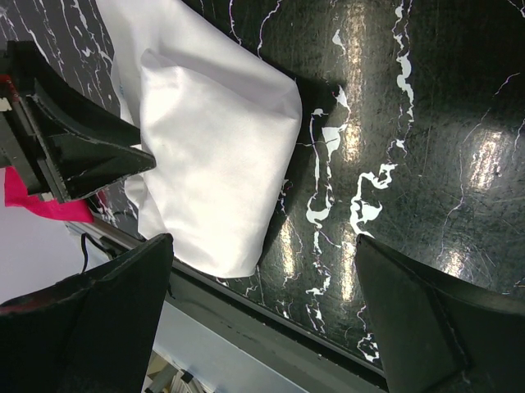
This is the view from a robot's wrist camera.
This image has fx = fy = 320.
Operator question: is the white cloth located at (216, 112) to the gripper's left in this view?
Yes
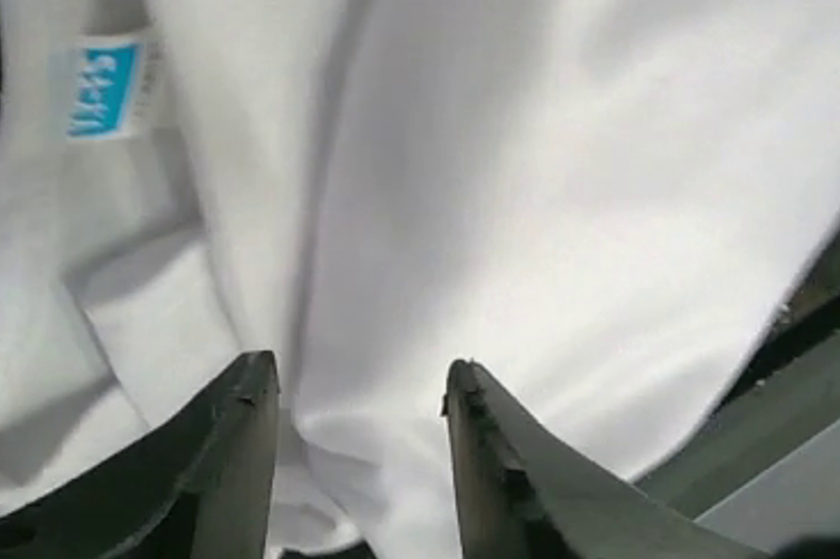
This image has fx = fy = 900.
Operator question: is the white cloth located at (548, 3) to the gripper's left in this view?
No
